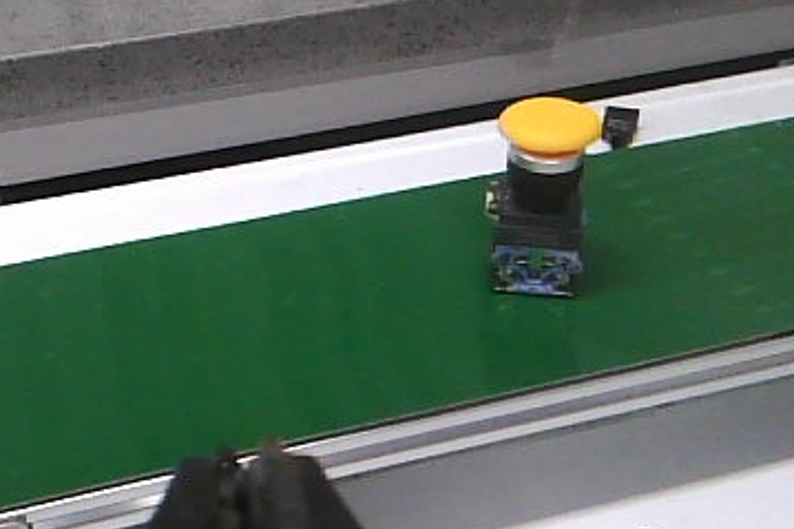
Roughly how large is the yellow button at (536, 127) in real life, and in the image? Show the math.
Actual size ≈ 3.8 cm
Edge pixels: (500, 127), (600, 127)
Apparent size = 600 − 500 = 100 px
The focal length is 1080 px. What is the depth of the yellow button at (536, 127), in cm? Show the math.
Distance from the camera = focal length × actual size / apparent size = 1080 × 3.8 / 100 = 41.0 cm
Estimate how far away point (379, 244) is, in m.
0.48
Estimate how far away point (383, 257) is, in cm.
47.6
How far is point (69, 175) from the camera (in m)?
0.68
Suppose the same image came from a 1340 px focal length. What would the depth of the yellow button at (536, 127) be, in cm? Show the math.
Distance from the camera = focal length × actual size / apparent size = 1340 × 3.8 / 100 = 50.9 cm
